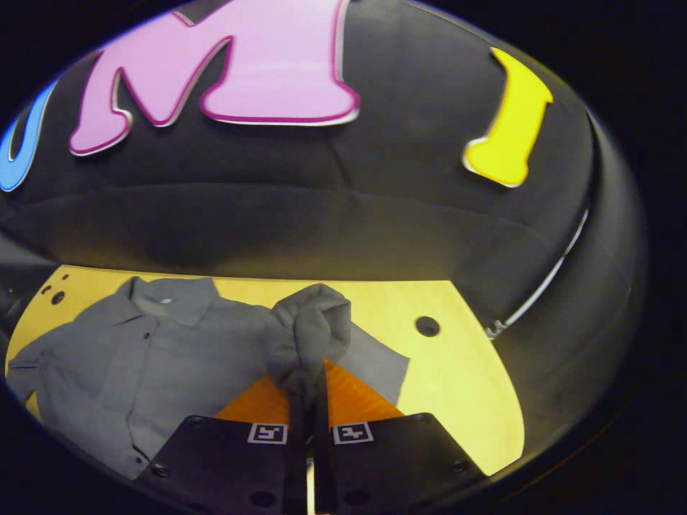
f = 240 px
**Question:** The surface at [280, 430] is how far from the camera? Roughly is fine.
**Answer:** Looks like 6 cm.

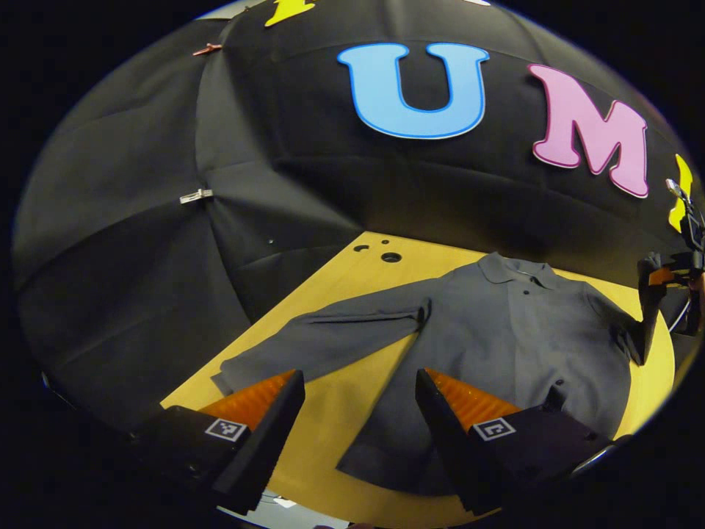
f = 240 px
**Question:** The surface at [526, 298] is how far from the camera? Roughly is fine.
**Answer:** Looks like 40 cm.

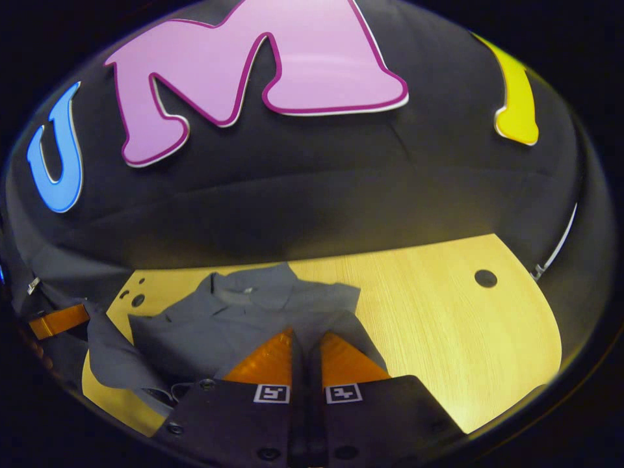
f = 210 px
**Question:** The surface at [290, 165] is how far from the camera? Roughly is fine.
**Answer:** Looks like 25 cm.

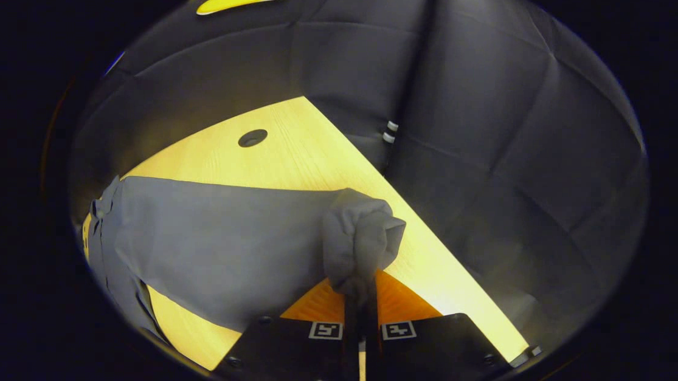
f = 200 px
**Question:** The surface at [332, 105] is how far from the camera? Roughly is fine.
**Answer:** Looks like 44 cm.

